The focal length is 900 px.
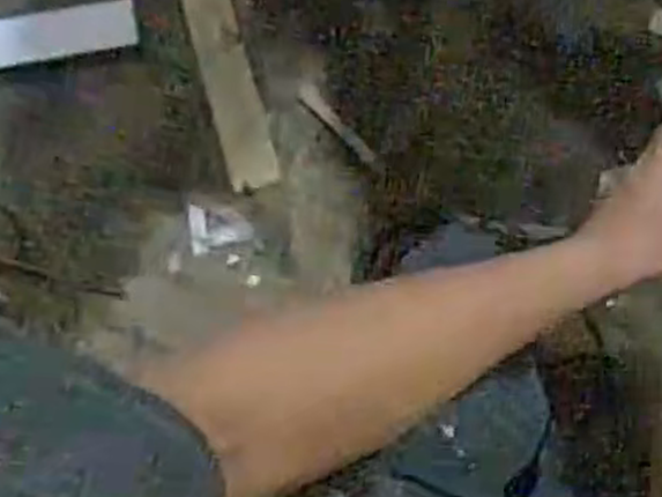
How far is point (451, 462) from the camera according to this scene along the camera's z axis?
46.0 cm

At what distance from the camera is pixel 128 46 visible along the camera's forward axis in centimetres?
157.1

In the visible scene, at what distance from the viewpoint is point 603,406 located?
1.558 ft

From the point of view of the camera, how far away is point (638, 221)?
0.49m

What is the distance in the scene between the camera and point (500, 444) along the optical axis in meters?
0.46

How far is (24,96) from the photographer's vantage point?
158.5 cm

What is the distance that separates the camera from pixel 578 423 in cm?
47.2

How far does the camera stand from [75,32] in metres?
1.54

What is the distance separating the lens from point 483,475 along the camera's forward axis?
0.46 metres
